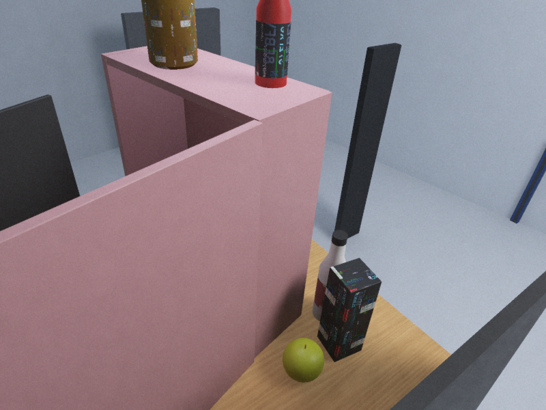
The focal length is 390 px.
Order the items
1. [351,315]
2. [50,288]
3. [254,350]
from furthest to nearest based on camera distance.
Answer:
[254,350]
[351,315]
[50,288]

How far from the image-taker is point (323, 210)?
2.75 metres

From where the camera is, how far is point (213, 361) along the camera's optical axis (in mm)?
635

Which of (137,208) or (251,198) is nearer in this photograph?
(137,208)

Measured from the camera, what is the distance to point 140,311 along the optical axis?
0.44m

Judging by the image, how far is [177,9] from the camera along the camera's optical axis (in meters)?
0.59

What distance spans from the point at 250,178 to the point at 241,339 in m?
0.33

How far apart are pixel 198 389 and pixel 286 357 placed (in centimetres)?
17.8

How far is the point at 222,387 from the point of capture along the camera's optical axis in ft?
2.31

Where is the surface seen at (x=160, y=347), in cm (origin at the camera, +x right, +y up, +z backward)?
(-14.4, -18.3, -50.0)

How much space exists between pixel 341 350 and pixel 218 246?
41.0 cm

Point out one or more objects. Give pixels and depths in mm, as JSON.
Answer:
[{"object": "box", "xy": [347, 308], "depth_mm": 694}]

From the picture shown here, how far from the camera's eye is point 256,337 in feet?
2.47

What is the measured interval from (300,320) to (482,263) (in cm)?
194.7

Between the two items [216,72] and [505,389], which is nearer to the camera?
[216,72]

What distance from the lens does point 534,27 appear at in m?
2.26

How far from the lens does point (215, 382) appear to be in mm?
671

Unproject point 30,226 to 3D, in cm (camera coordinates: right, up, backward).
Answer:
(-18.8, -1.7, -30.1)
